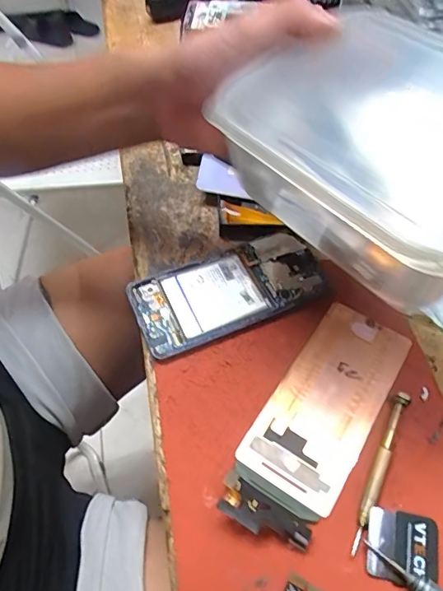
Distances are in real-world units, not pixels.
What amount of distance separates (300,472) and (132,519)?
0.884 ft

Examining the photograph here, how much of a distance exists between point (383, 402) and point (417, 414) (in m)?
0.024

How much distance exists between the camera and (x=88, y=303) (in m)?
0.534

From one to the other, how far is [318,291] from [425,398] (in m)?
0.114

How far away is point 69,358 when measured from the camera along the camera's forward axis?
19.94 inches

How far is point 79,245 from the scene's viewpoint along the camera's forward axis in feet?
3.233

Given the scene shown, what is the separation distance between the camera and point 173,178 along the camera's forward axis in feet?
1.544

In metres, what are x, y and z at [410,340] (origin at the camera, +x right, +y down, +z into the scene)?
(0.148, 0.035, 0.364)

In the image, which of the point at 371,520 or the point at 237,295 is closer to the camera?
the point at 371,520

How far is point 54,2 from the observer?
5.648ft

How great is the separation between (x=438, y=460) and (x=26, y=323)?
0.409m

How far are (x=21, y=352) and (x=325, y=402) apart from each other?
327mm

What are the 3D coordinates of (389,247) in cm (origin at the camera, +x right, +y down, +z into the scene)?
(7.6, -2.2, 21.1)

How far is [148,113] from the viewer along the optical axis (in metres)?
0.311

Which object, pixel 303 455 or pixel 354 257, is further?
pixel 303 455

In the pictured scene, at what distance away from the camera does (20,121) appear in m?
0.349

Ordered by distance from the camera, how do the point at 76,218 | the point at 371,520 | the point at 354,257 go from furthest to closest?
the point at 76,218 > the point at 371,520 > the point at 354,257

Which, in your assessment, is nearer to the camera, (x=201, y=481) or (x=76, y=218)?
(x=201, y=481)

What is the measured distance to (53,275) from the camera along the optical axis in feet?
1.740

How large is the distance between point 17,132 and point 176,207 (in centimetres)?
15.1

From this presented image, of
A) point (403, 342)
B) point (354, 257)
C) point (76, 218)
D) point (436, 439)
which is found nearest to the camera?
point (354, 257)

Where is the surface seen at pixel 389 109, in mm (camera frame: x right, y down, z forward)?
(111, -123, 307)

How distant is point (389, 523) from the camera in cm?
28.7
